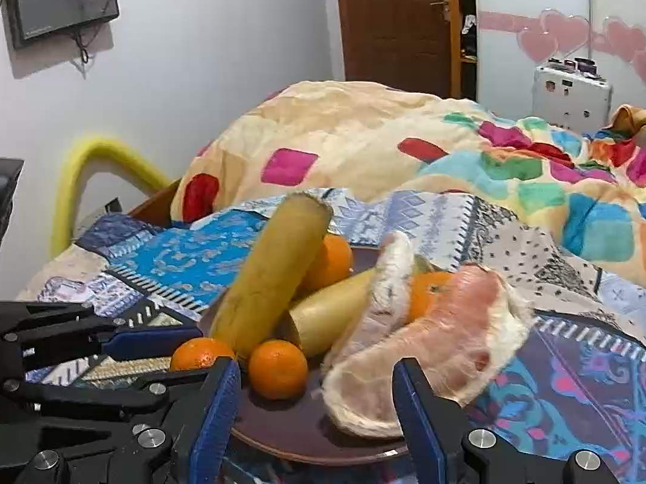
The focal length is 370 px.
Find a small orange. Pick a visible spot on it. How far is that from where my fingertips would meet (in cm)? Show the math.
Where the fingertips would meet: pixel (316, 380), depth ~ 12.9 cm
Small orange: pixel (275, 366), depth ~ 19.5 cm
Forward = object depth - fingertip depth = 19.5 - 12.9 = 6.6 cm
Right of the fingertips ~ -2.1 cm
Down from the fingertips ~ 1.1 cm
Distance = sqrt(forward**2 + right**2 + down**2) = sqrt(6.6**2 + (-2.1)**2 + 1.1**2) = 7.0 cm
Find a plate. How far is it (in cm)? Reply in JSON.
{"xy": [299, 431], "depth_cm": 18.4}
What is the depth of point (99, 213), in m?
1.21
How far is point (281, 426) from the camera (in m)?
0.19
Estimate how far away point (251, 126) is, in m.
0.73
